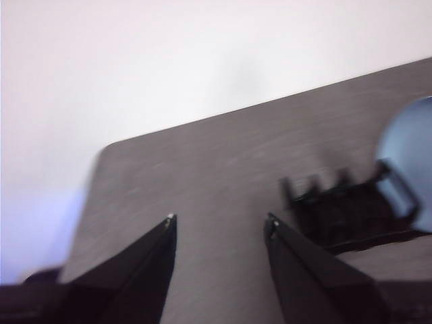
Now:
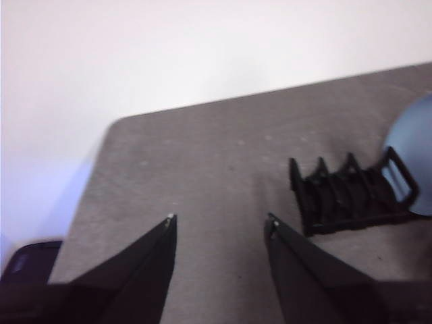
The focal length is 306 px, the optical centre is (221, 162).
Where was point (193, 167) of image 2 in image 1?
[184, 191]
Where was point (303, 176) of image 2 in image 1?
[299, 194]
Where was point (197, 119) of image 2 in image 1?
[186, 139]
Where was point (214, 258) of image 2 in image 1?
[211, 292]
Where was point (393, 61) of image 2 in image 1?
[383, 62]
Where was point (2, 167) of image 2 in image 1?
out of view
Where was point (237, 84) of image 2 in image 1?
[225, 100]
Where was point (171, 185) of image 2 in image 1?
[162, 214]
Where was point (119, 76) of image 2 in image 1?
[103, 103]
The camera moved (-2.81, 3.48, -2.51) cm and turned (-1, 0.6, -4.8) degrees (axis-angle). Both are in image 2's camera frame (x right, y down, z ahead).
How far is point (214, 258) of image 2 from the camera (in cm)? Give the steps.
Same point in image 1: (211, 292)
Lens distortion: small
Corrected for the turn = (211, 292) rotated by (1, -0.6, 4.8) degrees = (197, 284)
Disparity in y = 284 - 258 = 26 px
Pixels from centre = 284 - 162 = 122 px
Depth = (focal length * move down - pixels from centre * move ahead) / disparity = (306 * 3.48 - 122 * (-2.51)) / 26 = (1064.88 - (-306.22)) / 26 = 1371.1 / 26 = 52.7 cm
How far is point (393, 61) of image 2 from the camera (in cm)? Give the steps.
Same point in image 1: (383, 62)
Lens distortion: small
Corrected for the turn = (383, 62) rotated by (1, -0.6, 4.8) degrees = (388, 70)
Disparity in y = 70 - 61 = 9 px, too small to triangulate
Depth ≈ 83.9 cm
